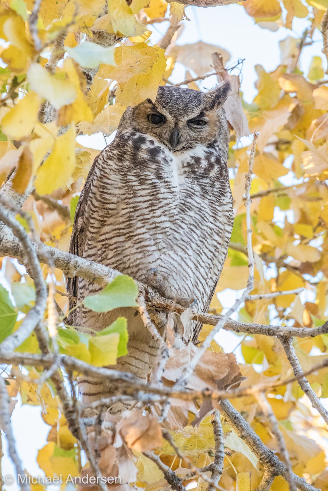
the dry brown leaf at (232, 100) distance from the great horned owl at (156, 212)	8.2 in
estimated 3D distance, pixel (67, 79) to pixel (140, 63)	7.9 in
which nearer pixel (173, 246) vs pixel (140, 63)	Pixel (140, 63)
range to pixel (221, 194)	45.4 in
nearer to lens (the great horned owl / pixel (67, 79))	Pixel (67, 79)
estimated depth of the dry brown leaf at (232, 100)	44.4 in
